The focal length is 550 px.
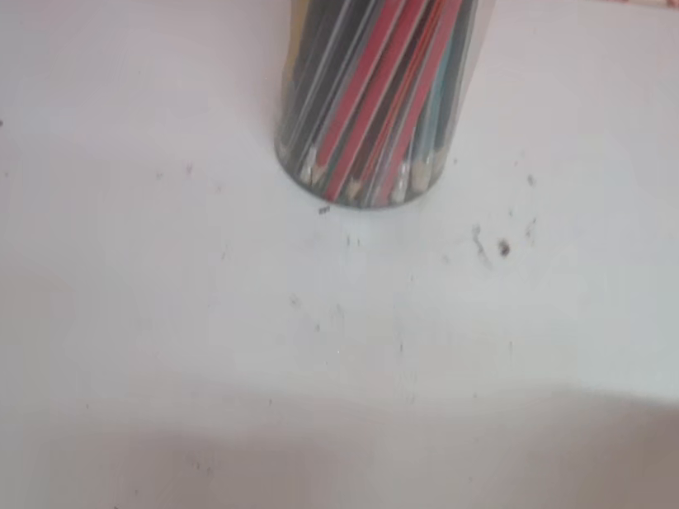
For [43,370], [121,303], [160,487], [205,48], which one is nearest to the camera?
[160,487]

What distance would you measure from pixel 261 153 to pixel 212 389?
11.9 centimetres

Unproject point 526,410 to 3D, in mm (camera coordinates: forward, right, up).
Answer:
(203, 69, -55)

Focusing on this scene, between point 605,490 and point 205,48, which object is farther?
point 205,48

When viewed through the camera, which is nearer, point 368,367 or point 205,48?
point 368,367

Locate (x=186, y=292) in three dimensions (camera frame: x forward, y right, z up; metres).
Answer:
(0.221, -0.062, -0.015)

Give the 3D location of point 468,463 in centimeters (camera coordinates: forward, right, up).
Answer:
(18.8, 4.5, -6.9)

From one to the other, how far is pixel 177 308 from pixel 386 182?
0.333 feet

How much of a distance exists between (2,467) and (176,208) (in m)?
0.12

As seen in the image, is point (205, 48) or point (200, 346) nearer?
point (200, 346)

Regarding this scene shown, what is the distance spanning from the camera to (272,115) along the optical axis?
0.29 meters

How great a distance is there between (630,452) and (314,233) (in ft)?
0.48

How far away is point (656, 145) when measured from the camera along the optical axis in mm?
300

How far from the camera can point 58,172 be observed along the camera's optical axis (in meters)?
0.26

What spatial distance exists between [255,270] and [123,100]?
123 mm

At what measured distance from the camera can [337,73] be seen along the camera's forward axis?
21.9 centimetres

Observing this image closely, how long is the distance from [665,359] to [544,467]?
7.2cm

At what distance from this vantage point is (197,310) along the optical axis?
21.6cm

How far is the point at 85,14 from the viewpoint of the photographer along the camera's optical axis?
0.33 metres

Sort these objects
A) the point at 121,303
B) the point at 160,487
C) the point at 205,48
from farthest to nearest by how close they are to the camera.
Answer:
the point at 205,48 > the point at 121,303 > the point at 160,487

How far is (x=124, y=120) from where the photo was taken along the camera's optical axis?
0.28m

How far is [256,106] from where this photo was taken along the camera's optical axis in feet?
0.96

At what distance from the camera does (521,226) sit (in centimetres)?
25.8
